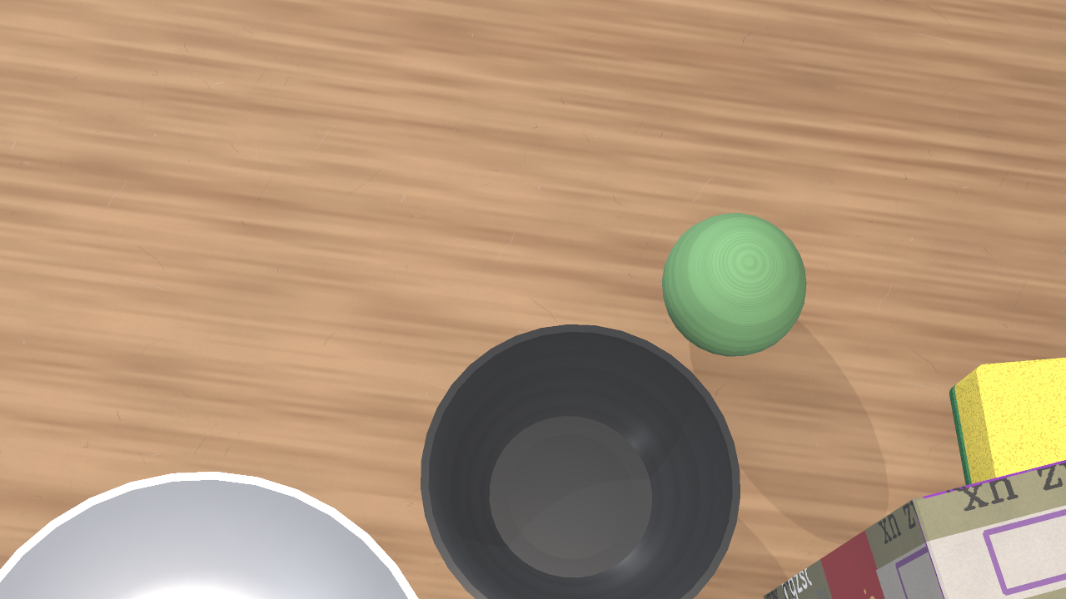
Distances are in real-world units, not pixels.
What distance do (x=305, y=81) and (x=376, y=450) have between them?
0.159m

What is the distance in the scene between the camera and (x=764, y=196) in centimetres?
76.9

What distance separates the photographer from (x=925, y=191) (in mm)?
777

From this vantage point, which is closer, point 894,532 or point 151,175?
point 894,532

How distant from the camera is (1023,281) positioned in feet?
2.524

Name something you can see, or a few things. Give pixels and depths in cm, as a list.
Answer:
- ball (734, 284): 69.7 cm

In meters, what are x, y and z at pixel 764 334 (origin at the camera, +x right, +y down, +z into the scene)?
(0.089, 0.014, 0.707)

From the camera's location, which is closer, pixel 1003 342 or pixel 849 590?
pixel 849 590

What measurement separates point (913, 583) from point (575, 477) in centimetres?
19.8

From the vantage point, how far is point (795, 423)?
0.740m

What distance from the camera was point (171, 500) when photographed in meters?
0.674

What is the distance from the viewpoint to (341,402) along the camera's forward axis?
723 millimetres

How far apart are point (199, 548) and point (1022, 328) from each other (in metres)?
0.347

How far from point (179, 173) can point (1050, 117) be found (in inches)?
14.64

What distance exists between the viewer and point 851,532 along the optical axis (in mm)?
729

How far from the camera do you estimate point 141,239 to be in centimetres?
73.4

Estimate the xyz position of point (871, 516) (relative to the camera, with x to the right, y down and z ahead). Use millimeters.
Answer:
(135, 87, 732)

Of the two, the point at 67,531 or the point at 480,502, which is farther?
the point at 480,502
